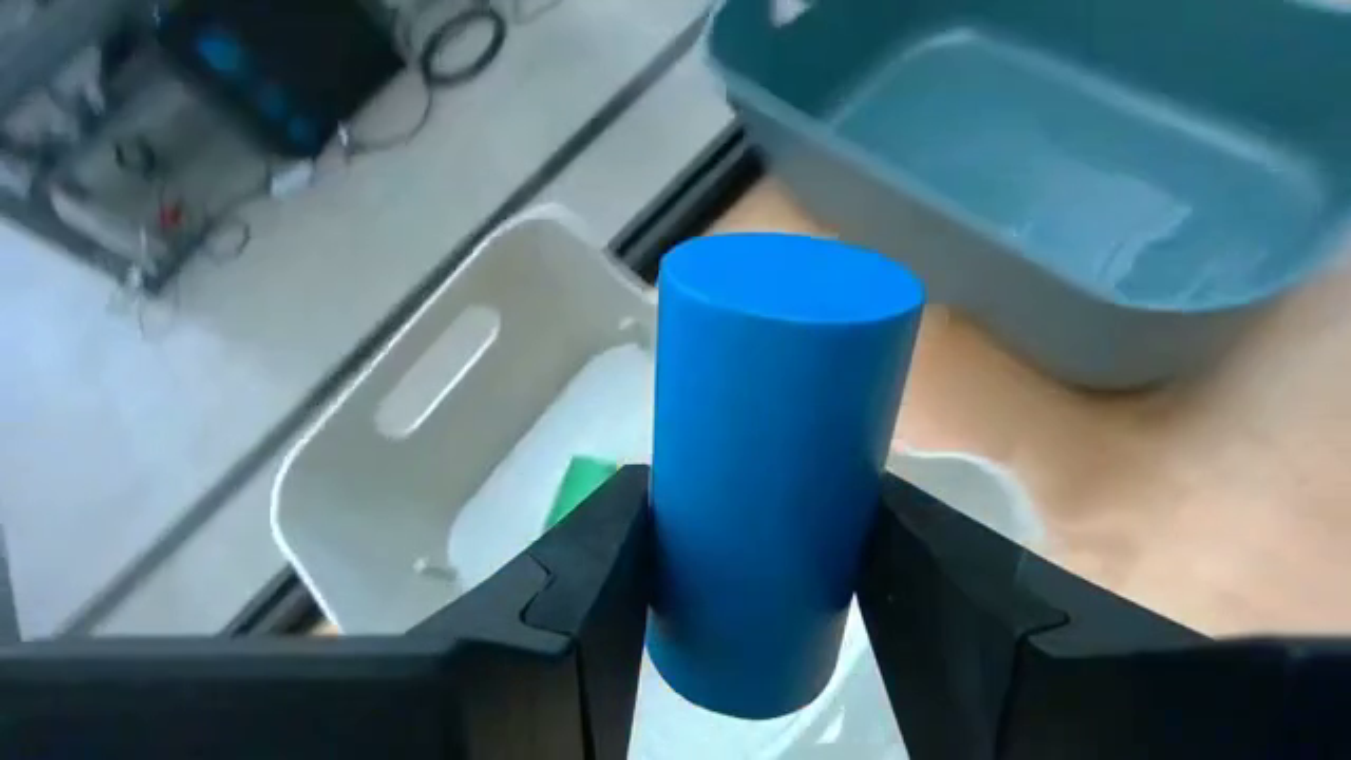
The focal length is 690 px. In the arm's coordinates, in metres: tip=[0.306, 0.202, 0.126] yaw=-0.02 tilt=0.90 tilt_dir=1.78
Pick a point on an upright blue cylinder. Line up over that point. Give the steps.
Upright blue cylinder: pixel (779, 476)
Going straight down, the gripper lands at: (744, 506)
Offset right in the picture ≈ 0.010 m
Offset up in the picture ≈ -0.008 m (as if seen from straight overhead; perspective puts the point's pixel above the landing spot)
Picture right, in the arm's axes = (cos(yaw), sin(yaw)) = (cos(-0.02), sin(-0.02)) = (1.000, -0.020)
Picture up, in the arm's axes = (-sin(yaw), cos(yaw)) = (0.020, 1.000)
Move = offset right × picture right + offset up × picture up = 0.010 × (1.000, -0.020) + (-0.008) × (0.020, 1.000) = (0.010, -0.008) m
Goal = tip + move = (0.306, 0.202) + (0.010, -0.008) = (0.316, 0.194) m
Distance to move = √(0.010² + (-0.008)²) = 0.013 m
Lined up before the move (within 0.02 m)? 0.013 < 0.02, so yes
